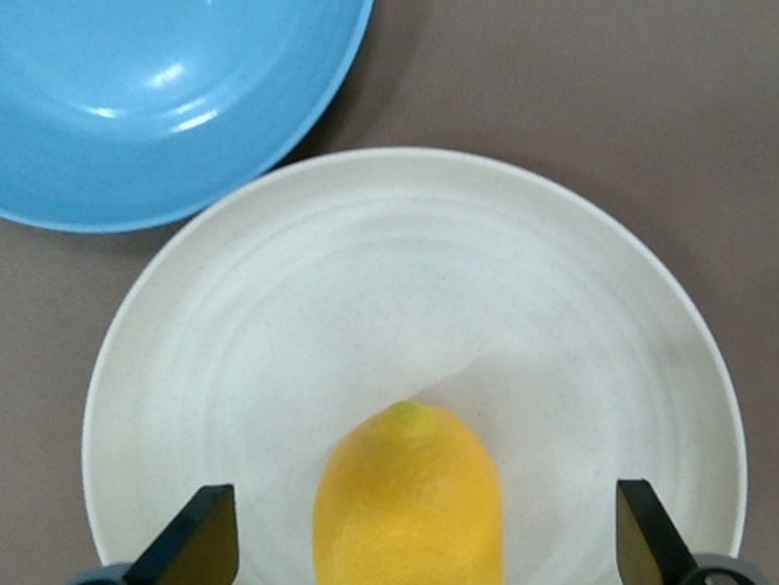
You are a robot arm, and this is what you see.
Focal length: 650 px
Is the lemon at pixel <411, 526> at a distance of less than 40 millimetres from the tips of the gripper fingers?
Yes.

